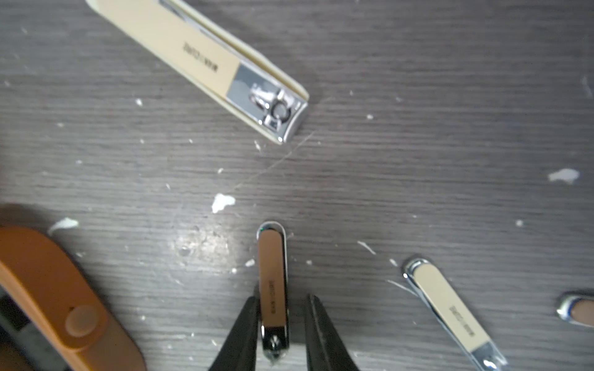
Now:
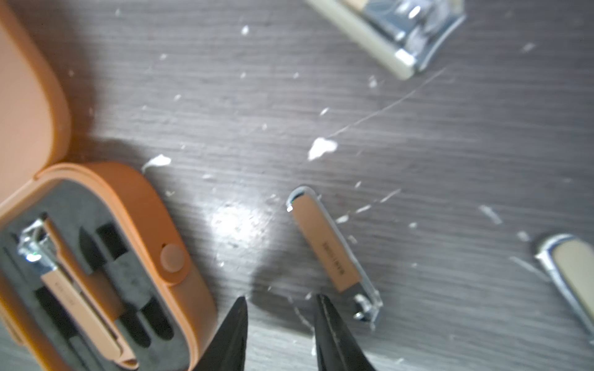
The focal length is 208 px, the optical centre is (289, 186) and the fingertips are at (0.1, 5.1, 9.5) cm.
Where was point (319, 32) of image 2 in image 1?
[206, 105]
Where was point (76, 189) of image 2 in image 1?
out of view
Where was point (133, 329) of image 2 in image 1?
out of view
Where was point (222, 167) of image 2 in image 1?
[132, 225]
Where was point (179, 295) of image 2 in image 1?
[91, 360]
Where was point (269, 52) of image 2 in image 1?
[163, 121]
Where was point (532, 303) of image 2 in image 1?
[409, 315]
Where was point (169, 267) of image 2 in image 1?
[76, 332]
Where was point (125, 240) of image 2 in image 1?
[23, 311]
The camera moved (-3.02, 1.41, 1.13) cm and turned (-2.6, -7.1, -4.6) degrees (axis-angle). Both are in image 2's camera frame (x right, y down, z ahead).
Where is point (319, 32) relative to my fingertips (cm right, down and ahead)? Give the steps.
Same point in image 1: (206, 105)
Lens distortion: small
Corrected for the turn = (206, 105) rotated by (2.6, 7.1, 4.6) degrees = (240, 92)
Shift in x = 240 - 319 = -79 px
Pixels from centre = 240 - 289 = -49 px
Depth = (focal length * move right - pixels from centre * move ahead) / shift = (208 * (-3.02) - (-49) * 1.13) / (-79) = (-628.16 - (-55.37)) / (-79) = -572.79 / (-79) = 7.3 cm
Right of the camera ≈ 1.1 cm
Down from the camera ≈ -5.0 cm
Offset = (right, down, depth) - fingertips = (1.1, -5.0, 7.3) - (0.1, 5.1, 9.5) = (1.0, -10.1, -2.2) cm
Would closing now pinch that exact spot? no
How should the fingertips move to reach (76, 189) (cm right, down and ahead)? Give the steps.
Same point in image 1: out of view, so can't triangulate
Depth ≈ 8.7 cm
Right of the camera = (x - centre x) * depth / focal length = (76 - 289) * 8.7 / 208 = -8.9 cm
Down from the camera = (y - centre y) * depth / focal length = (189 - 186) * 8.7 / 208 = 0.1 cm
Offset = (right, down, depth) - fingertips = (-8.9, 0.1, 8.7) - (0.1, 5.1, 9.5) = (-9.0, -5.0, -0.8) cm
Would closing now pinch that exact spot? no
